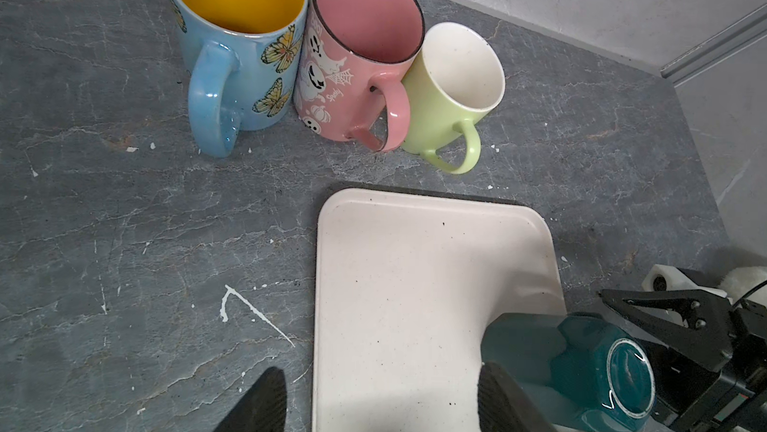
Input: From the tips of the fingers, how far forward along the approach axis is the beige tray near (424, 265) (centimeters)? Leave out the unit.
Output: 19.6
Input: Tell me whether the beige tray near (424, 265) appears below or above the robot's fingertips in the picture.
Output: above
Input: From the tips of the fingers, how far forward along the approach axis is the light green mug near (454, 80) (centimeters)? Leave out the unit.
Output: 27.7
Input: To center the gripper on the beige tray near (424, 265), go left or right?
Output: right
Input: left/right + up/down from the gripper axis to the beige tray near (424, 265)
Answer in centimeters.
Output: right: 4.0, down: 10.7
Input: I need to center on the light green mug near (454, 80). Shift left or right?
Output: right
